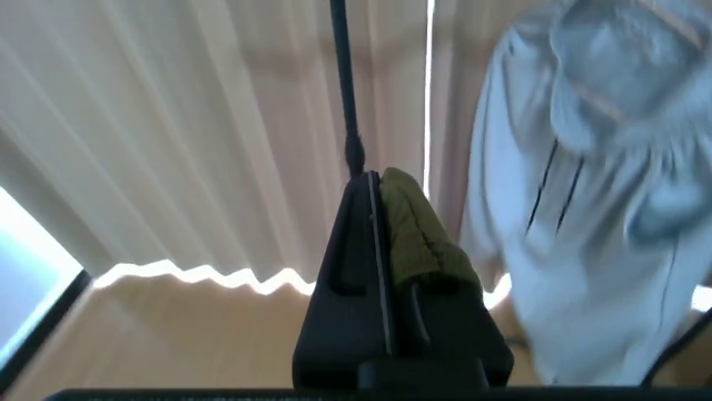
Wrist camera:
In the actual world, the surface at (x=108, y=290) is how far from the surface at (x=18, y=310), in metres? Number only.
0.264

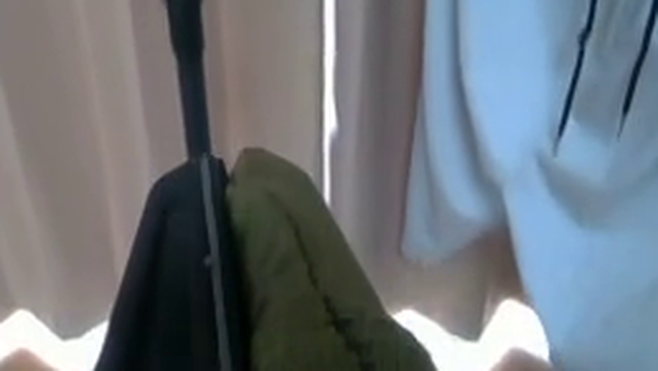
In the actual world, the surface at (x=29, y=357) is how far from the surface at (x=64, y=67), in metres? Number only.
0.561

